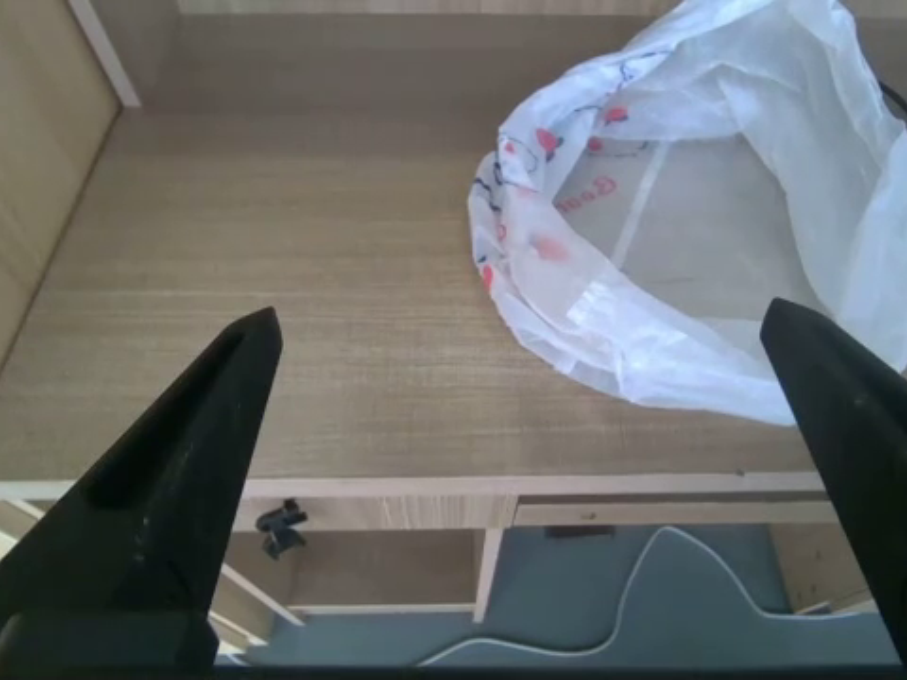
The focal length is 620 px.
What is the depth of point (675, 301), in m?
0.41
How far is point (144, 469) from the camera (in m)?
0.09
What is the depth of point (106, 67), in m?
0.46
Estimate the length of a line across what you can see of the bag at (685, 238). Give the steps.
Real size ≈ 25.7 cm
Edges: (509, 327), (906, 129)
Apparent size = √((906 − 509)² + (327 − 129)²) = 444 px
